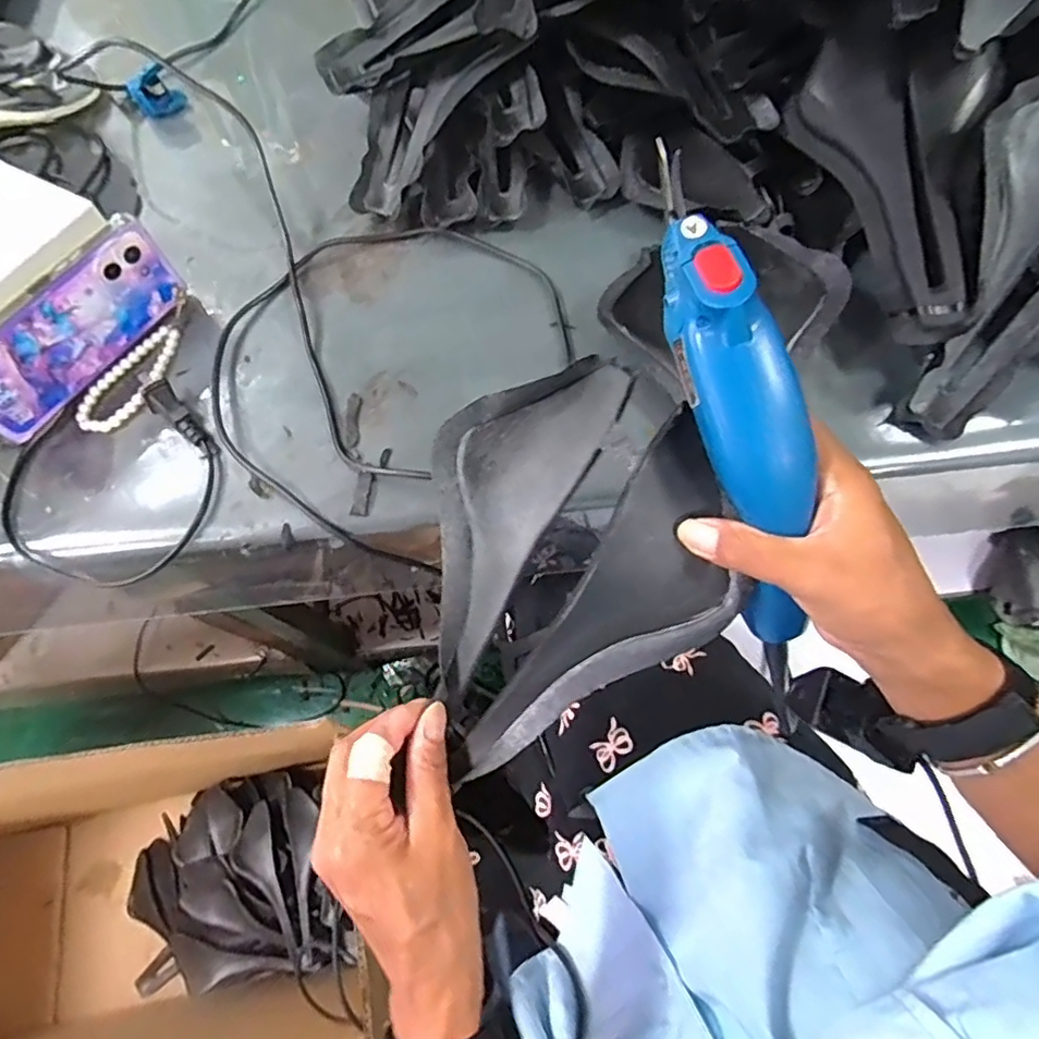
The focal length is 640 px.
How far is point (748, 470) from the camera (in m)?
0.27
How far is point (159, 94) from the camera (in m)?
0.56
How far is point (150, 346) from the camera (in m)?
0.47
